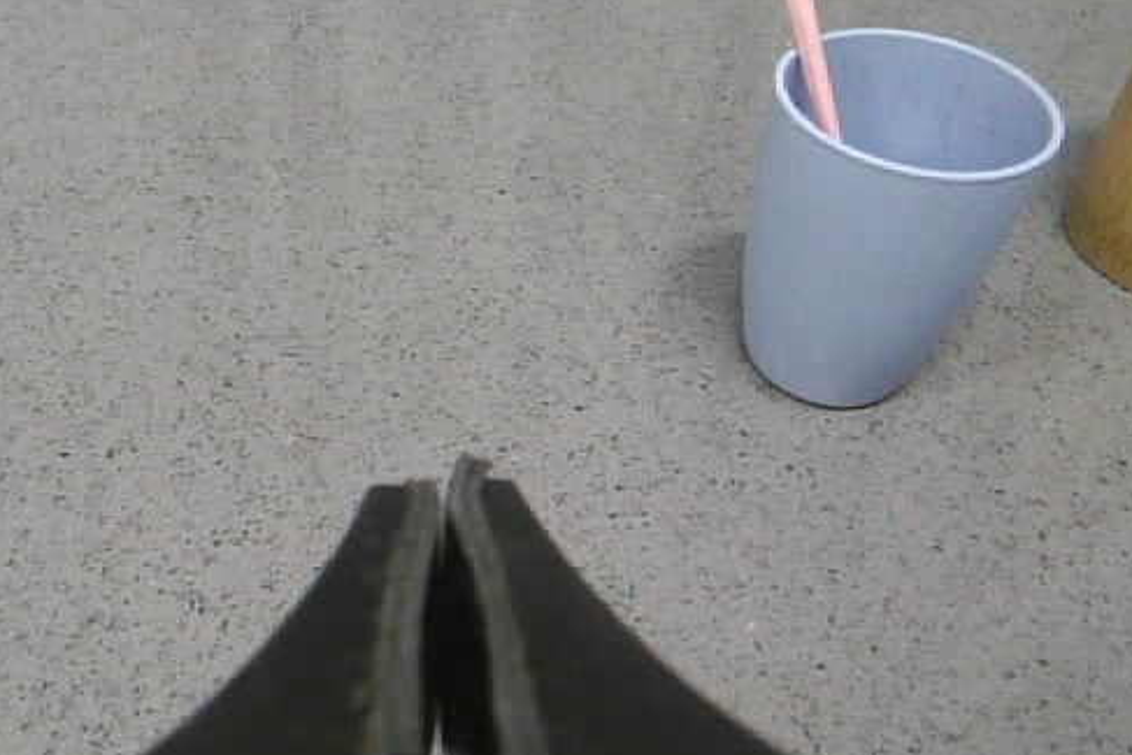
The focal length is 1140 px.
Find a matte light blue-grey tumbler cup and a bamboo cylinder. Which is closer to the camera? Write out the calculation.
Matte light blue-grey tumbler cup: at (879, 228), depth ≈ 31.3 cm
Bamboo cylinder: at (1126, 198), depth ≈ 41.7 cm
Comparison: 31.3 < 41.7
Answer: matte light blue-grey tumbler cup
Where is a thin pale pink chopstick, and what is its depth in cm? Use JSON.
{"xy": [805, 17], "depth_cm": 33.4}
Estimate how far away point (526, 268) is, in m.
0.427
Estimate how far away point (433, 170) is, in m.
0.471
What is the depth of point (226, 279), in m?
0.416
